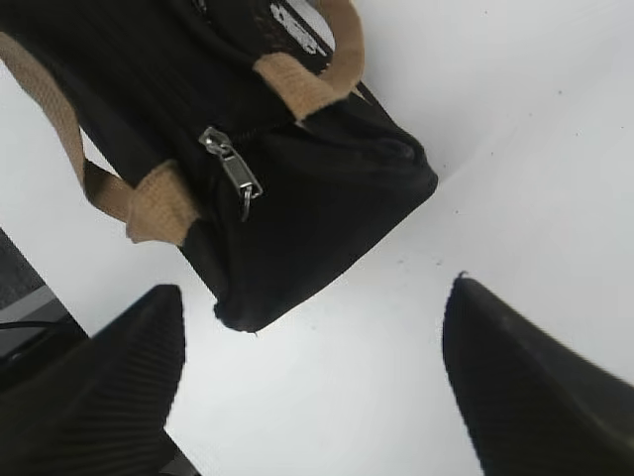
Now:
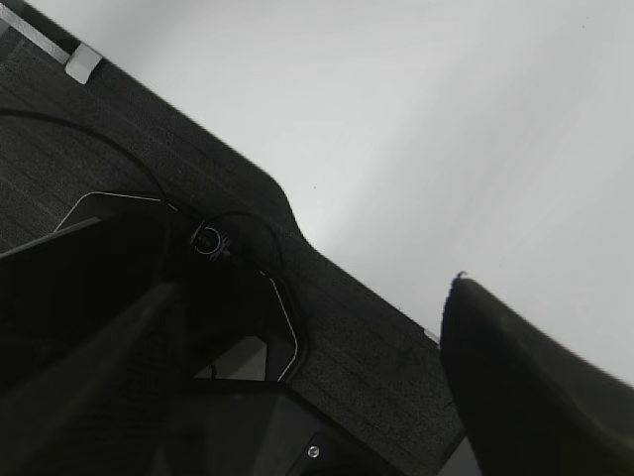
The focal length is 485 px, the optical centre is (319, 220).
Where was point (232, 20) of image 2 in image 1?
[195, 326]
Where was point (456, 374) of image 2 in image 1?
on the gripper
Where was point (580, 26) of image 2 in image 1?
hidden
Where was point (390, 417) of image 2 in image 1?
out of view
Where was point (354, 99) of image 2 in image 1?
[290, 436]
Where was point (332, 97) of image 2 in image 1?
[271, 428]
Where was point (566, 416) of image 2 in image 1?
on the gripper
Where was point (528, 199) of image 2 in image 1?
out of view
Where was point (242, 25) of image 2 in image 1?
[203, 333]
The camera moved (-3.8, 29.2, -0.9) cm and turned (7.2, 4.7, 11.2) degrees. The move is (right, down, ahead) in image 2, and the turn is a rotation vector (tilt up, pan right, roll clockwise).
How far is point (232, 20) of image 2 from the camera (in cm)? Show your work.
In image 1: (195, 326)
Lens distortion: small
With the camera's turn undone = (195, 326) rotated by (-7.2, -4.7, -11.2) degrees = (177, 423)
Shift in y = 423 - 20 = 403 px
Pixels from centre = 423 - 220 = 203 px
Depth = (focal length × move down - pixels from centre × move ahead) / shift = (485 × 29.2 - 203 × (-0.9)) / 403 = (14162 - (-182.7)) / 403 = 14344.7 / 403 = 35.6 cm
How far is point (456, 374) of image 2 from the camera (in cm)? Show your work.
In image 1: it moves with the camera, so can't triangulate
Estimated depth ≈ 11.2 cm
